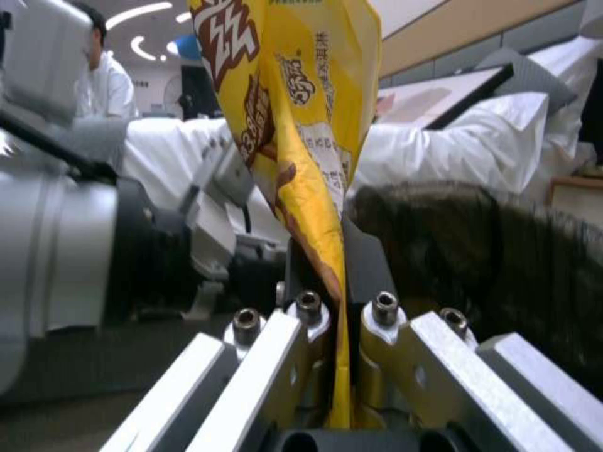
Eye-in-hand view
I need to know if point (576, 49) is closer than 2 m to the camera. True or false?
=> true
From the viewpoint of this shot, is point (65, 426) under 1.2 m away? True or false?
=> true
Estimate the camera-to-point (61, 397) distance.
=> 0.708 m
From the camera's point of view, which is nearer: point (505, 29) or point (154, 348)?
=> point (154, 348)
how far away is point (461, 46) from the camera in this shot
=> 1.584 m
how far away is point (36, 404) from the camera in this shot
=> 0.720 m
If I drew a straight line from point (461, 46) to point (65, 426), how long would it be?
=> 1.945 m
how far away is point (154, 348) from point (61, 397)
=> 0.231 m
